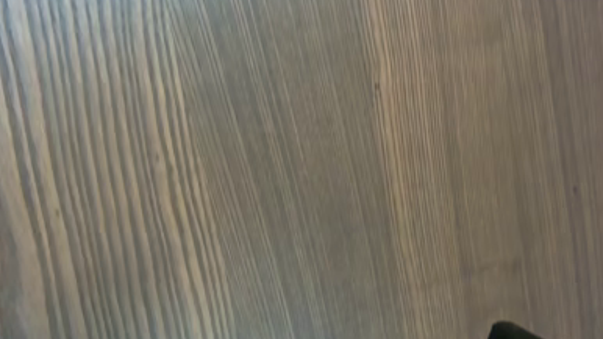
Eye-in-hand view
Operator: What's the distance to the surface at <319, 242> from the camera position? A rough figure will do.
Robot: Roughly 34 centimeters
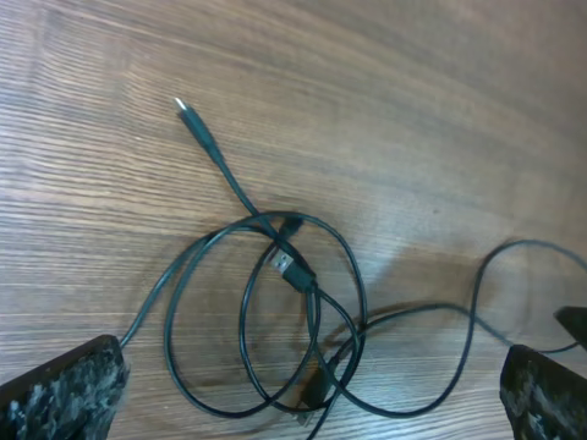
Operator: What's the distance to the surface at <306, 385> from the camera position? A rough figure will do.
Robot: Roughly 28 centimeters
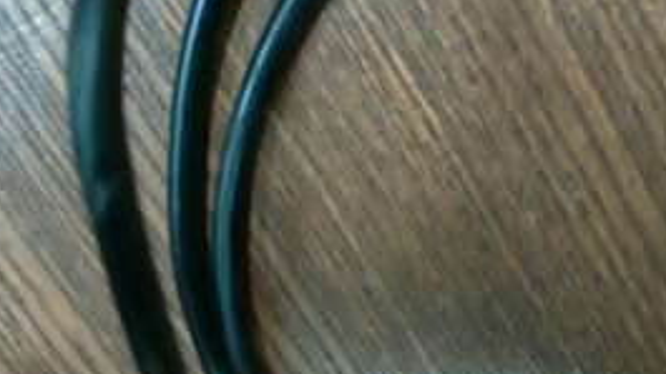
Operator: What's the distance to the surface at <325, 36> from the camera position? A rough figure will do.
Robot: Roughly 9 centimeters
